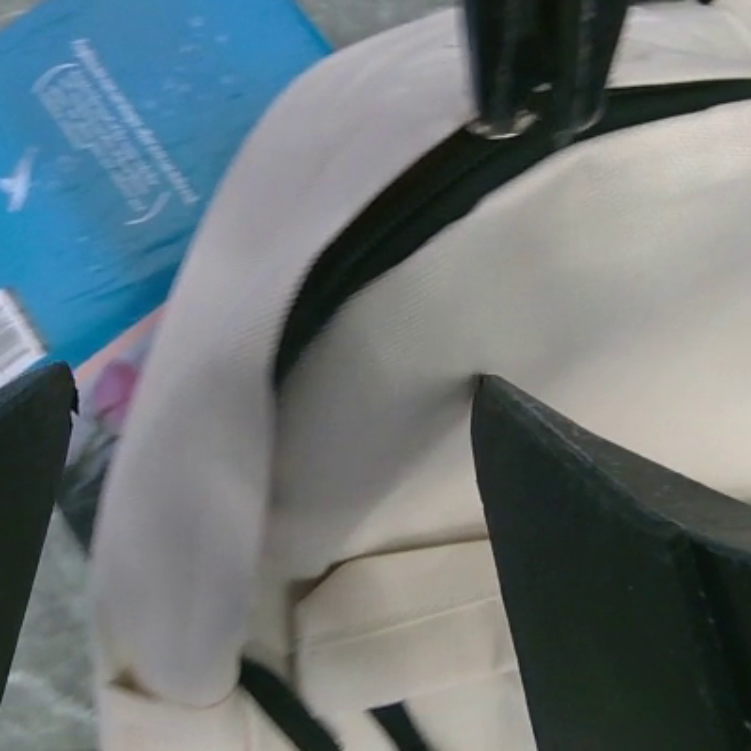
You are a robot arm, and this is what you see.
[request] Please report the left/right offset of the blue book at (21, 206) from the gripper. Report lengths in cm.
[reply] 11.3cm to the left
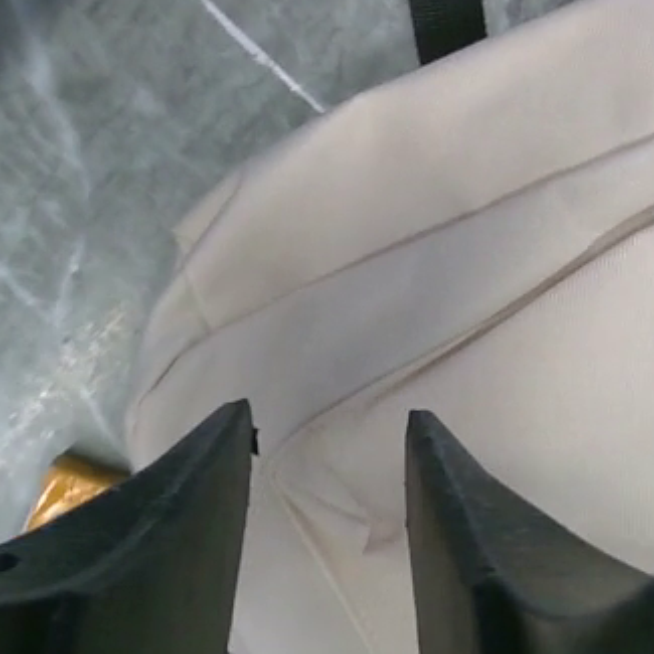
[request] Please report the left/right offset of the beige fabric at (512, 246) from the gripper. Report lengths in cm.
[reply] 4.8cm to the right
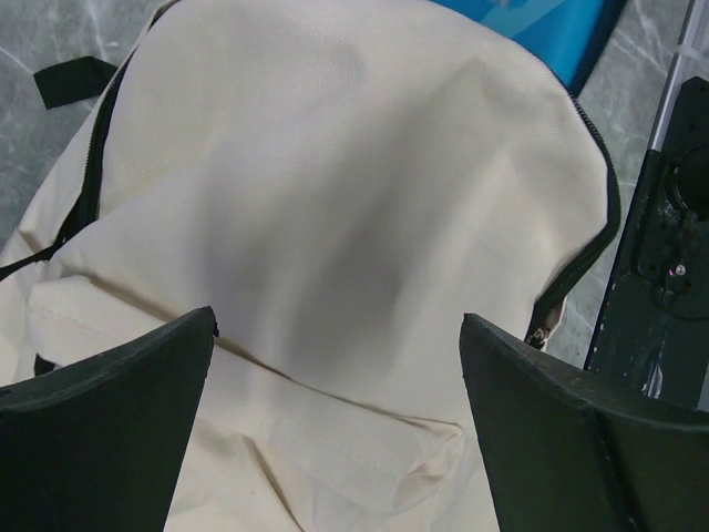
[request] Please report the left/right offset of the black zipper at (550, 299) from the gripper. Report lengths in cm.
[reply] 10.3cm to the right
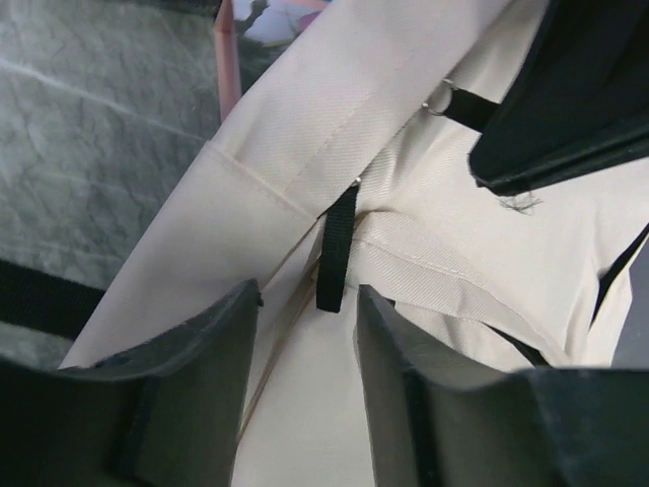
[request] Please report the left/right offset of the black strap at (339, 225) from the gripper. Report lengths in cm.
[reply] 1.2cm to the right
